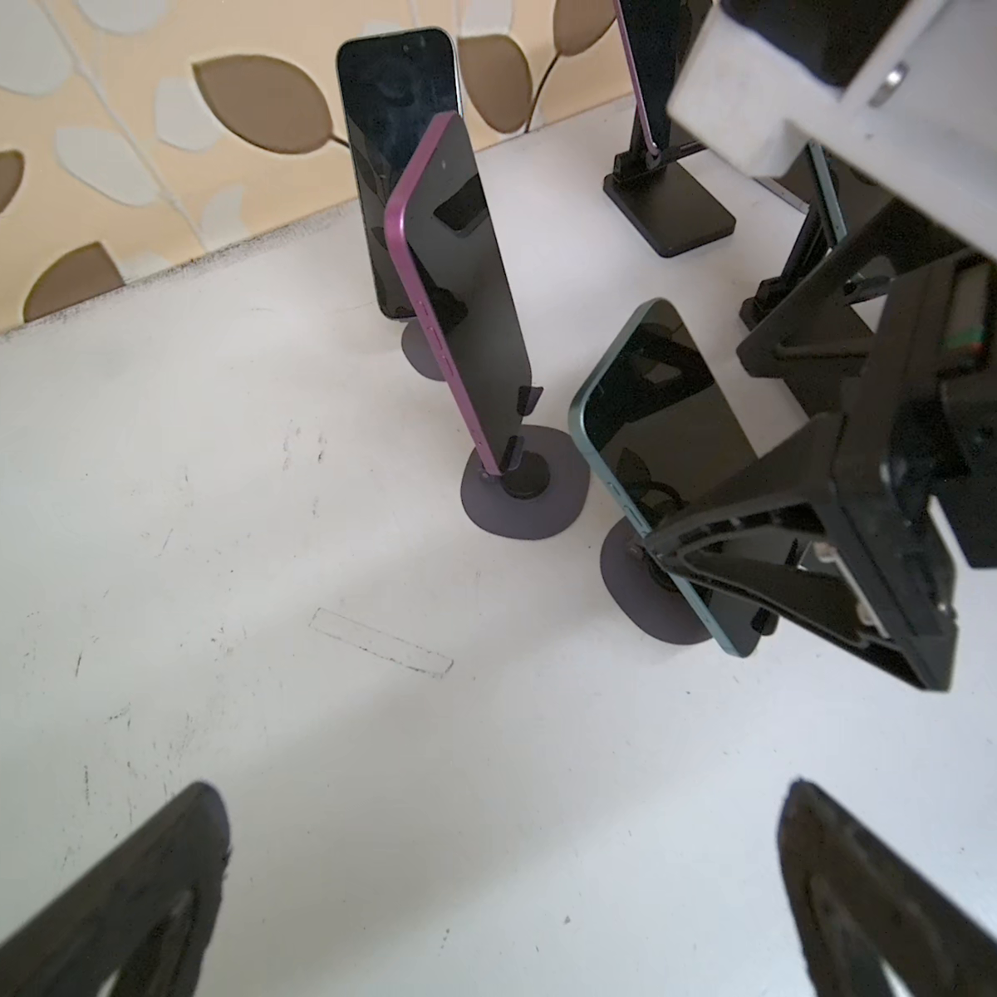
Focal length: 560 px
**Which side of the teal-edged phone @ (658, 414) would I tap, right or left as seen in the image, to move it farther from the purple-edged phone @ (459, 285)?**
Left.

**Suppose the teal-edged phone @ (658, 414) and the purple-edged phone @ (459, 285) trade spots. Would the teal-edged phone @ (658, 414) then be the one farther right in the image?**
No.

